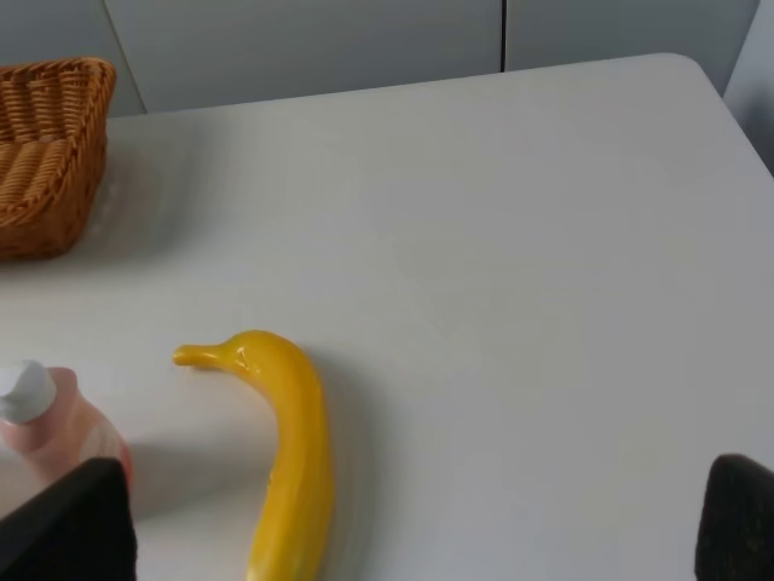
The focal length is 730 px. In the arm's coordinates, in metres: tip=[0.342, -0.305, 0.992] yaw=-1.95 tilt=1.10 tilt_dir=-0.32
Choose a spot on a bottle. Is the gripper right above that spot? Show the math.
Bottle: at (48, 424)
Spot straight below the gripper: below the image
Gap right in the image ~ -0.173 m
Gap up in the image ~ 0.124 m
Image right, in the arm's axes = (cos(yaw), sin(yaw)) = (cos(-1.95), sin(-1.95)) = (-0.370, -0.929)
Image up, in the arm's axes = (-sin(yaw), cos(yaw)) = (0.929, -0.370)
Move = gap right * image right + gap up * image up = -0.173 * (-0.370, -0.929) + 0.124 * (0.929, -0.370) = (0.179, 0.115) m
Target = tip + move = (0.342, -0.305) + (0.179, 0.115) = (0.521, -0.190) m
Distance to move = sqrt(0.179**2 + 0.115**2) = 0.213 m
Lined up (within 0.02 m)? 0.213 >= 0.02, so no
